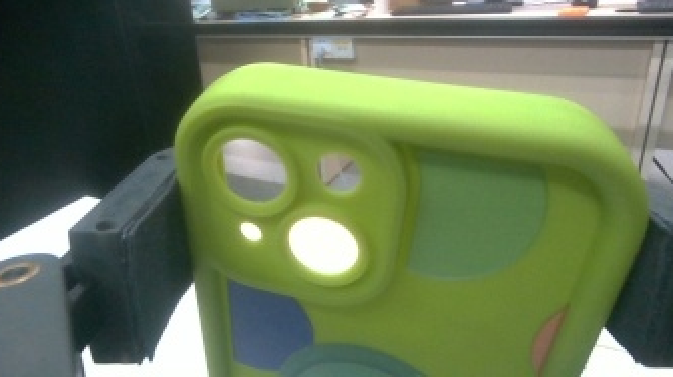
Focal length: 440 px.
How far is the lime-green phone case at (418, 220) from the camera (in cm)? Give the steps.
Physical span ≈ 7.7 cm
Endpoints: (187, 220), (645, 220)
Apparent span = 645 - 187 = 458 px
Distance = focal length × physical span / apparent span = 440 × 7.7 / 458 = 7.4 cm
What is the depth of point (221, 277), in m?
0.086
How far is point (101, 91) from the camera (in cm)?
148.8
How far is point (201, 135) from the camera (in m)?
0.076
